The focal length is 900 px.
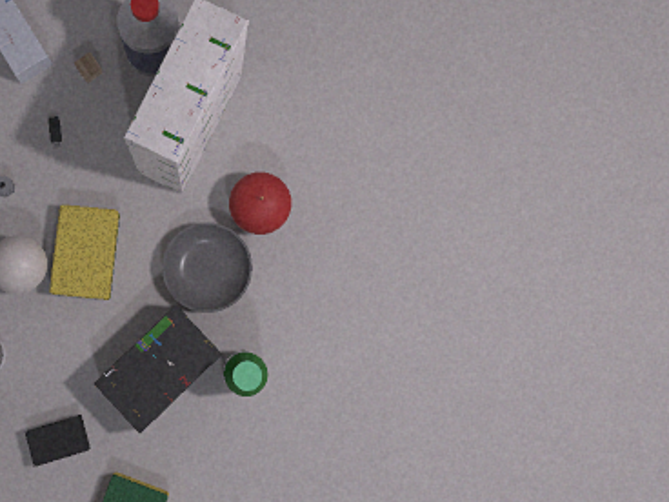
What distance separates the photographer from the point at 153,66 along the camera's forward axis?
1.02 meters

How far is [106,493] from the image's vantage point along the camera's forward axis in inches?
38.92

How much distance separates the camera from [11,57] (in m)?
1.00

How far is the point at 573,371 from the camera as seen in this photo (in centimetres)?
110.2

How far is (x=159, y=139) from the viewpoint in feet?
2.81

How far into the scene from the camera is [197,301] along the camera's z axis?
3.401 ft

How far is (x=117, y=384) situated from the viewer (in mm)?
965
